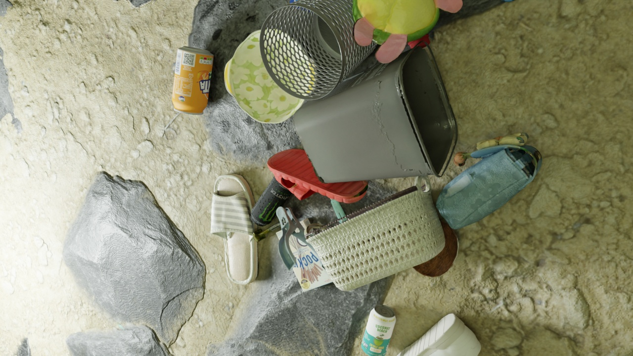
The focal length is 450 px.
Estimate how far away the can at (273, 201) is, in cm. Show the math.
Opposite edges: (282, 186), (255, 223)
Physical span across the line of sight ≈ 10.3 cm
Span in pixels = √((282 − 255)² + (223 − 186)²) = 46 px
Distance = focal length × physical span / span in pixels = 450 × 10.3 / 46 = 100.8 cm
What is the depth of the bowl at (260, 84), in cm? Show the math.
Opposite edges: (238, 46), (285, 121)
Physical span across the line of sight ≈ 18.5 cm
Span in pixels = √((285 − 238)² + (121 − 46)²) = 89 px
Distance = focal length × physical span / span in pixels = 450 × 18.5 / 89 = 93.5 cm
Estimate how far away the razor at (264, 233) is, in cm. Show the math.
Opposite edges: (254, 237), (280, 224)
Physical span across the line of sight ≈ 6.6 cm
Span in pixels = √((280 − 254)² + (237 − 224)²) = 29 px
Distance = focal length × physical span / span in pixels = 450 × 6.6 / 29 = 102.4 cm
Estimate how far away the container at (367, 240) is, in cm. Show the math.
Opposite edges: (325, 269), (436, 209)
Physical span across the line of sight ≈ 23.2 cm
Span in pixels = √((436 − 325)² + (269 − 209)²) = 126 px
Distance = focal length × physical span / span in pixels = 450 × 23.2 / 126 = 82.9 cm
